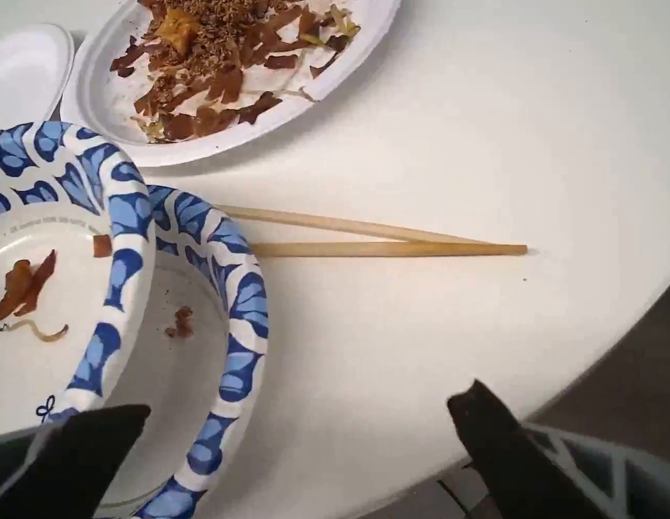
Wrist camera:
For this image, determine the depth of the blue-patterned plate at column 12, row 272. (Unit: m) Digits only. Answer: 0.225
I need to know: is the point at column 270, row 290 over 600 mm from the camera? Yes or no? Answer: no
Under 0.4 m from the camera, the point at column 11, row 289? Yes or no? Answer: yes
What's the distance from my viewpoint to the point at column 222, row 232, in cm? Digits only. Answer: 21.2
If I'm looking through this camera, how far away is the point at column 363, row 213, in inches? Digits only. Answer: 9.9
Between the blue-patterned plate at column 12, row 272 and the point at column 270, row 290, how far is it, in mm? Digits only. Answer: 125
